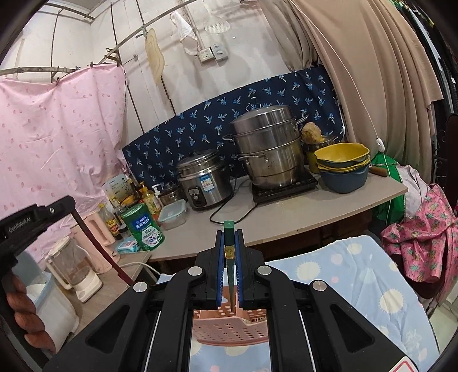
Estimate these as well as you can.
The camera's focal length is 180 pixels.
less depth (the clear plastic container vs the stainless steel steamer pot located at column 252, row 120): the stainless steel steamer pot
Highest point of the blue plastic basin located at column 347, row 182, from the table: 3.7 inches
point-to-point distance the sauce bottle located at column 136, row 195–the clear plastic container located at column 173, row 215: 16.4 inches
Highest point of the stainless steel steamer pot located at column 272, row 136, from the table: 11.1 inches
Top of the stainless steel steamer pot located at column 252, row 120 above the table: 13.9 inches
